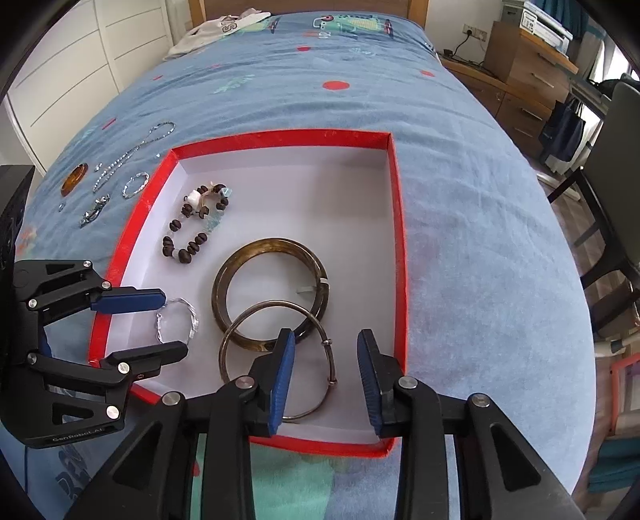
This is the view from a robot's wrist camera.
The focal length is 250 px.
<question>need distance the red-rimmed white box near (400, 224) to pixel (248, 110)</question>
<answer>Approx. 28.0 centimeters</answer>
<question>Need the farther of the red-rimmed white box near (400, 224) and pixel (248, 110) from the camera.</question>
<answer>Pixel (248, 110)</answer>
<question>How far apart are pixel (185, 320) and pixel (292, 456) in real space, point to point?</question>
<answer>Approx. 11.2 centimeters</answer>
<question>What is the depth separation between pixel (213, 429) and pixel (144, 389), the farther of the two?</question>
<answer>Approx. 7.1 centimeters</answer>
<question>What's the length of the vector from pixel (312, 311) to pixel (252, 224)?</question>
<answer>Approx. 8.5 centimeters</answer>
